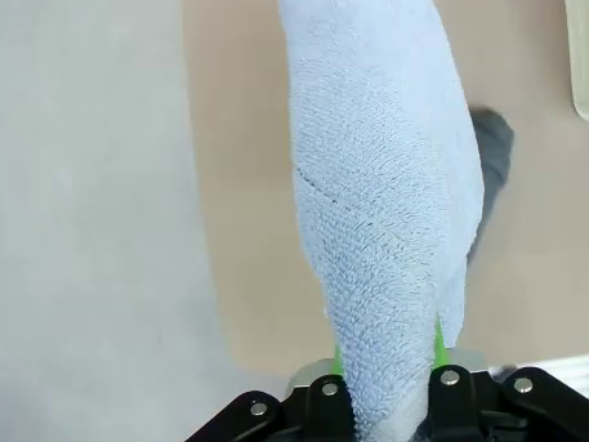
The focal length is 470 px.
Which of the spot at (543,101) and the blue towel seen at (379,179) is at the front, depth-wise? The blue towel seen at (379,179).
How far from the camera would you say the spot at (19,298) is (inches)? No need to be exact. Somewhere near 69 in.
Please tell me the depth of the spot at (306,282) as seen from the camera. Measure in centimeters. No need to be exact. I'd say 54 cm.
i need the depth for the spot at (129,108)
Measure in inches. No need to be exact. Depth: 55 in.
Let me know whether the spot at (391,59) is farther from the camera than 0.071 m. Yes.
